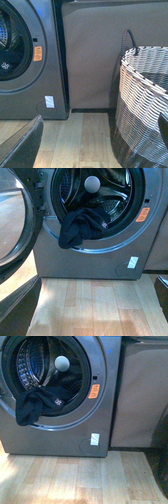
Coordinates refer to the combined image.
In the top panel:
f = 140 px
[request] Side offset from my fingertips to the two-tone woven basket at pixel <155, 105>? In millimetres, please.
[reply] Probably 165 millimetres to the right.
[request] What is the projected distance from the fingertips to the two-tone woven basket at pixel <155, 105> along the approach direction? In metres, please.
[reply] Estimated 0.198 metres.
